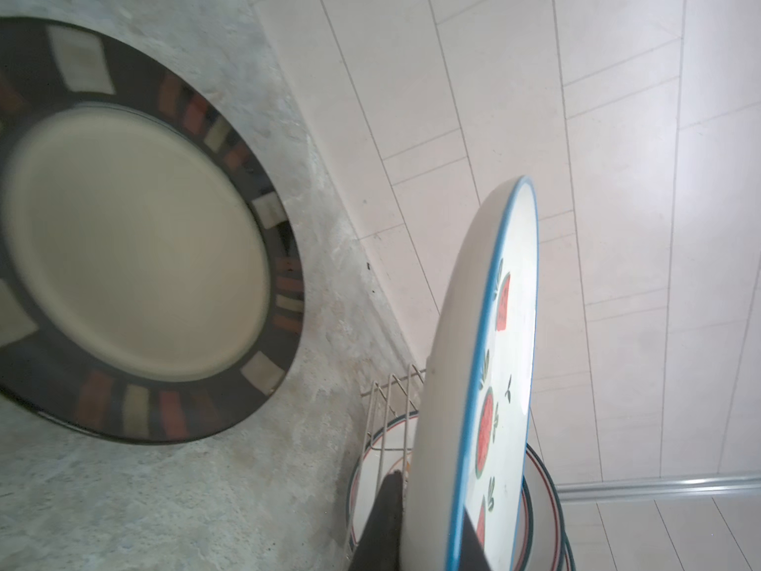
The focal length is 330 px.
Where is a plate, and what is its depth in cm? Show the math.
Position in the image: (128, 291)
Endpoints: (128, 46), (128, 440)
Size in the image = 440 - 46 = 394 px
Real size ≈ 21.0 cm
Distance from the camera = focal length × real size / size in the image = 330 × 21.0 / 394 = 17.6 cm
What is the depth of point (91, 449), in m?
0.163
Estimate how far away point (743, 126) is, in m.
0.416
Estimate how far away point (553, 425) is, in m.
0.784
